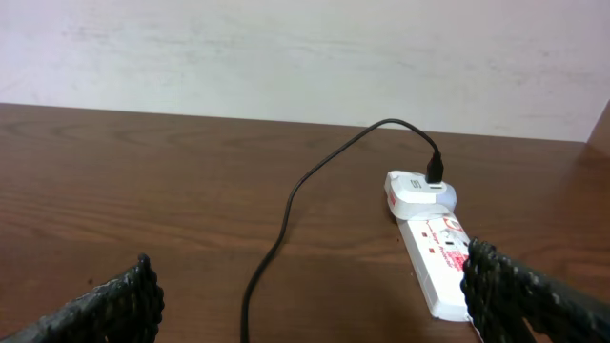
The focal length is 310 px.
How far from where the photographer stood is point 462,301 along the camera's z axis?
251 mm

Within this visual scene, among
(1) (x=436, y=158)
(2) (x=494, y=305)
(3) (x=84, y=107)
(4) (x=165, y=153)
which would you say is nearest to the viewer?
(2) (x=494, y=305)

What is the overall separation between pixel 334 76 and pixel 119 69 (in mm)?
400

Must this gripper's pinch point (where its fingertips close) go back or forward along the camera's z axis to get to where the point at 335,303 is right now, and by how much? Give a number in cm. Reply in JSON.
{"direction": "forward", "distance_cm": 17.4}

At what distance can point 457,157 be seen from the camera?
520 millimetres

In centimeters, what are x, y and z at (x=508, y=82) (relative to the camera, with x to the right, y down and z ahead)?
(38.0, -16.1, 56.4)

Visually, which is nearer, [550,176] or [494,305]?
[494,305]

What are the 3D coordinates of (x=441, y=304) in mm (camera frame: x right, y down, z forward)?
(116, 111, 254)

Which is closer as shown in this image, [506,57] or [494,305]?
[494,305]

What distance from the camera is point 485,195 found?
0.425 metres

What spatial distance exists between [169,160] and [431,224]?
0.369m

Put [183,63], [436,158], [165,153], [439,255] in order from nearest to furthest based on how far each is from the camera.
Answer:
[439,255], [436,158], [165,153], [183,63]

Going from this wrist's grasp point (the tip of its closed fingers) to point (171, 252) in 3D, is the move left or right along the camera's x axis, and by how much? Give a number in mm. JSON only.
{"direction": "left", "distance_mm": 131}

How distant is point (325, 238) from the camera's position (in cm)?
33.8

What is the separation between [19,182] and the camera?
0.396 meters

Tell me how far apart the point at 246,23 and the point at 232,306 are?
45.4 centimetres

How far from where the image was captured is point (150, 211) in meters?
0.361

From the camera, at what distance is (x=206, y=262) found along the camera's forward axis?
30.1 centimetres

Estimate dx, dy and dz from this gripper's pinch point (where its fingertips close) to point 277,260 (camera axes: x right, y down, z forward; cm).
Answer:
(-2.4, 5.6, 21.4)

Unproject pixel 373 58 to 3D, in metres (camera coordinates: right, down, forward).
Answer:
(0.127, -0.199, 0.552)

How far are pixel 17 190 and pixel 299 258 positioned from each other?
366 mm

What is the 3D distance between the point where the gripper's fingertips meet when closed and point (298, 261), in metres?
0.222

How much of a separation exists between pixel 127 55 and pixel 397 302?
593 mm

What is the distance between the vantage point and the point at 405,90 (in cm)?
57.9

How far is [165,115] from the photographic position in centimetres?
60.6

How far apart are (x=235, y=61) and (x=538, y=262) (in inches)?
20.82
